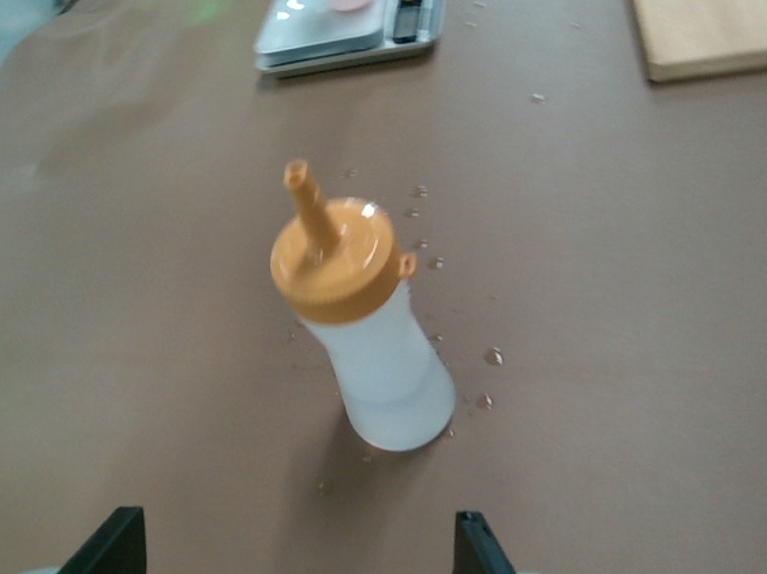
Q1. Would you need to slide right to line up with the orange cap? Reply YES or NO.
A1. YES

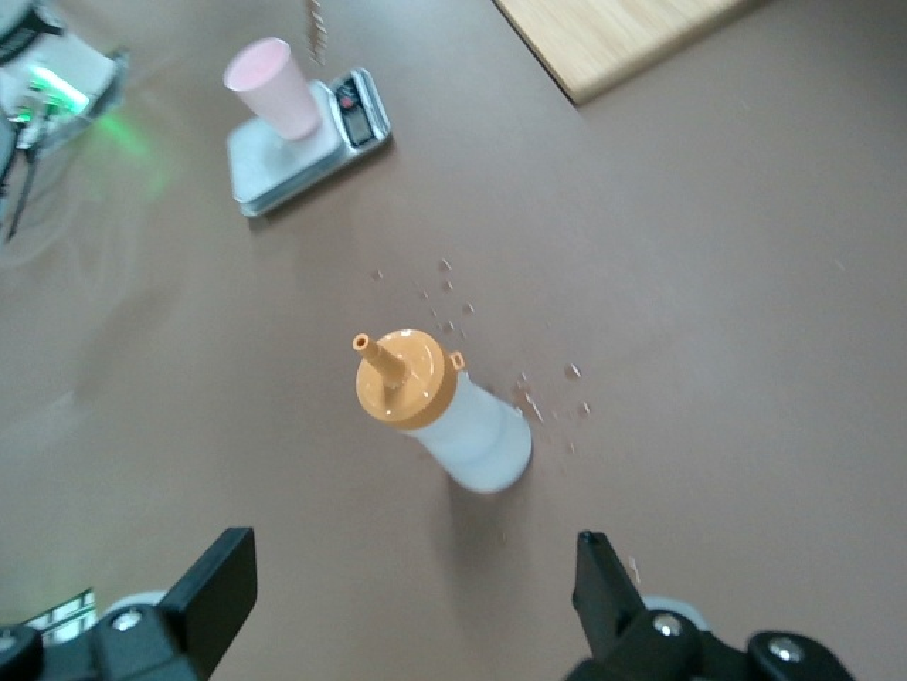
Q2. Would you need to slide right to line up with the orange cap? Reply YES or NO.
A2. NO

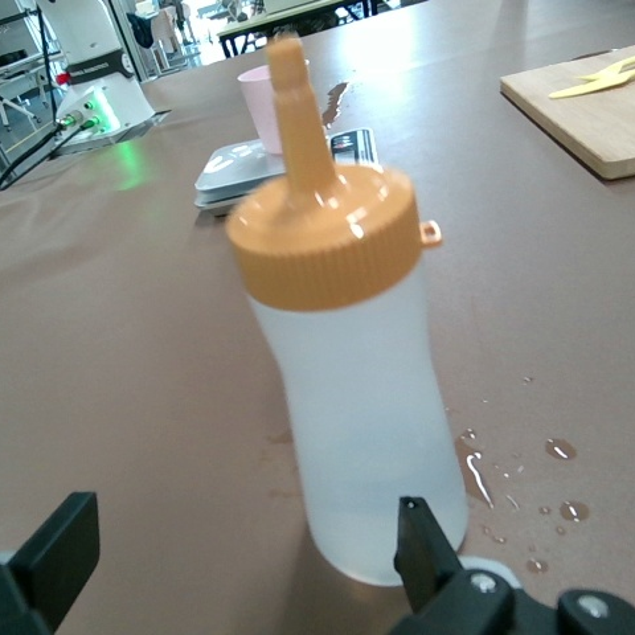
Q3. Would you need to slide right to line up with the orange cap? Reply YES or NO.
A3. YES

